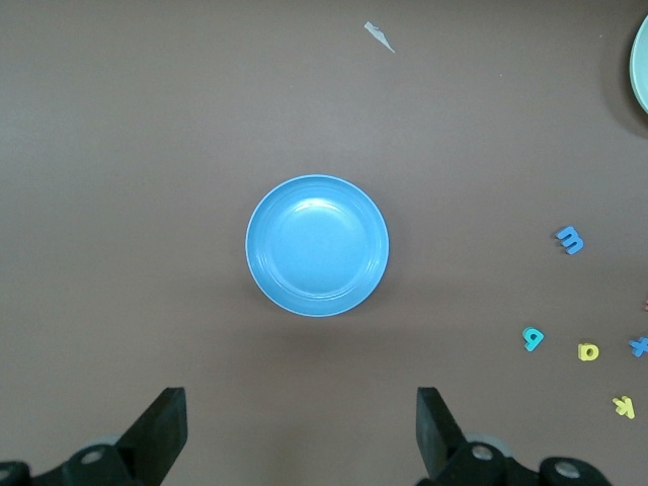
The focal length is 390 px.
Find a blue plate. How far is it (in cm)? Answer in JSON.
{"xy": [316, 240], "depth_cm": 56.1}
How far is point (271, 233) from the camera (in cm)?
55.9
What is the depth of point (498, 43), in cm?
52.6
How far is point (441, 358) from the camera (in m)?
0.581
